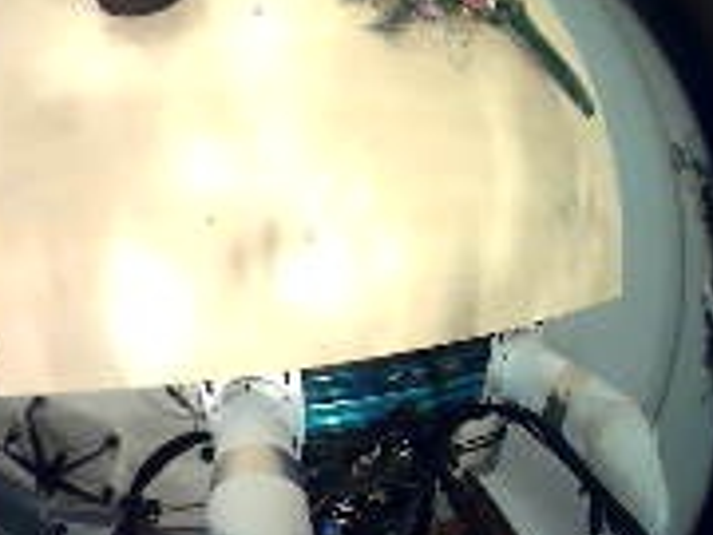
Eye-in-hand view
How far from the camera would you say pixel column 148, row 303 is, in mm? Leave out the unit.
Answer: 261
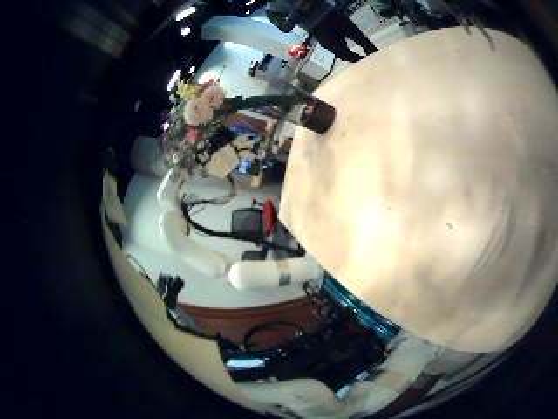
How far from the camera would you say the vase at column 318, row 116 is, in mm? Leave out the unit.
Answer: 401
